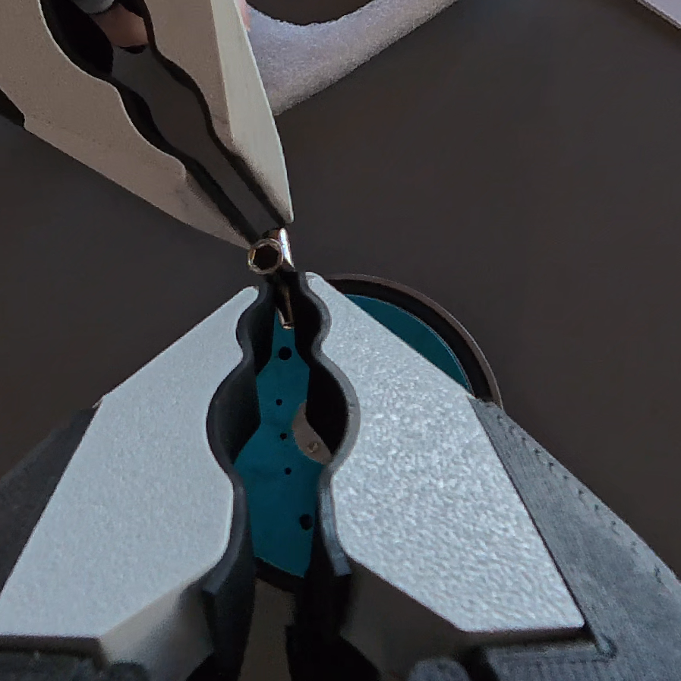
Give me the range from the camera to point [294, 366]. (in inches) Somewhere near 7.1 inches.
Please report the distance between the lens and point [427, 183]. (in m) 0.218 meters or so.
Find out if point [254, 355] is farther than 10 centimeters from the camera Yes
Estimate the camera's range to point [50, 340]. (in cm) It's about 22.7 centimeters away.
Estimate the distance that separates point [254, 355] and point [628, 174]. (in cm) About 14.9 centimeters, straight-line.
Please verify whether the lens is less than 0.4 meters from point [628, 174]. Yes
